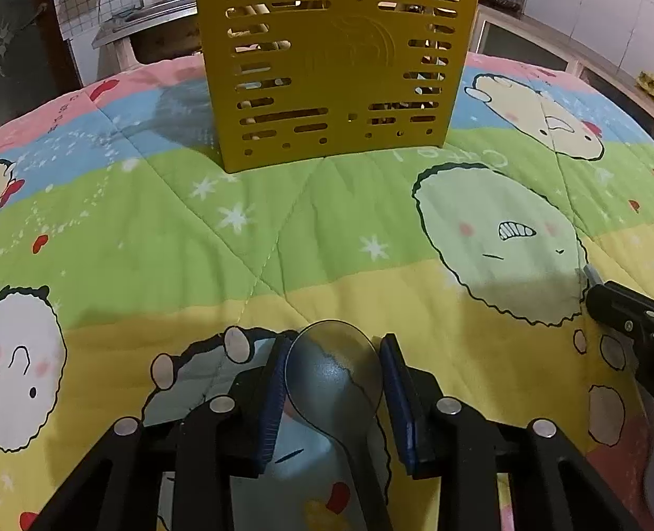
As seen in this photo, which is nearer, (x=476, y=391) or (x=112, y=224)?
(x=476, y=391)

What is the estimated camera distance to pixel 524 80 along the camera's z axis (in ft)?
0.969

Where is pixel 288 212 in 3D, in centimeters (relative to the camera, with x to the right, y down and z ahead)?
(-2.0, -2.7, 16.2)

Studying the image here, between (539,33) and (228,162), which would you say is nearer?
(228,162)

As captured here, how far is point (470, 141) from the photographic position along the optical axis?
21.0cm

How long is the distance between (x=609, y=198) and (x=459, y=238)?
0.544ft

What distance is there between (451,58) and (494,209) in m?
0.096

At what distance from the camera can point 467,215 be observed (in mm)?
163

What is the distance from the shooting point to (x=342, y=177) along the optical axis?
17.8 centimetres

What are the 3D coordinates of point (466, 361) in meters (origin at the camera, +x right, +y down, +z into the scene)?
(0.057, 0.039, 0.120)

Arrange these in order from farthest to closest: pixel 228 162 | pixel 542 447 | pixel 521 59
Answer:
1. pixel 521 59
2. pixel 228 162
3. pixel 542 447

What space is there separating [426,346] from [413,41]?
0.523 ft

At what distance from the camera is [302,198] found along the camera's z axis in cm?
16.8

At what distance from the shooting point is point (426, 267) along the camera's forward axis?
14.4cm

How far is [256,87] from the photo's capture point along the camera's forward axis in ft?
0.488

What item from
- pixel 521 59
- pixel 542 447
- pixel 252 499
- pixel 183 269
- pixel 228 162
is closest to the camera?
pixel 542 447

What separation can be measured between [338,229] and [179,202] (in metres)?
0.090

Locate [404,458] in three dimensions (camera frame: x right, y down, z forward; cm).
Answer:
(1.9, 4.8, 6.8)

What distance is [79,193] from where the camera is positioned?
0.556ft

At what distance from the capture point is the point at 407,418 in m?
0.075

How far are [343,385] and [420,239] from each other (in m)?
0.079

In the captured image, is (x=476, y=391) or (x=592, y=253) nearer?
(x=476, y=391)

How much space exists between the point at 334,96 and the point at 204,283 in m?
0.120
